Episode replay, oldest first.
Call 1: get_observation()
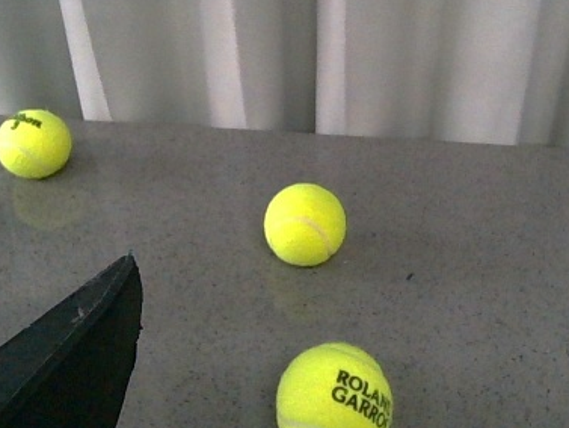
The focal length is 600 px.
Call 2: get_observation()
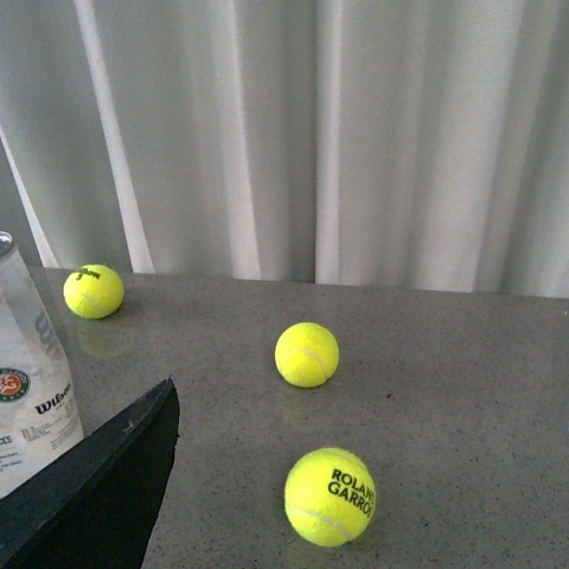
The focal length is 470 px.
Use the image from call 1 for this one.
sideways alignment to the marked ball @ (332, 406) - Left 8 millimeters.
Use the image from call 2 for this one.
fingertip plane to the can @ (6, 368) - 145 millimeters.
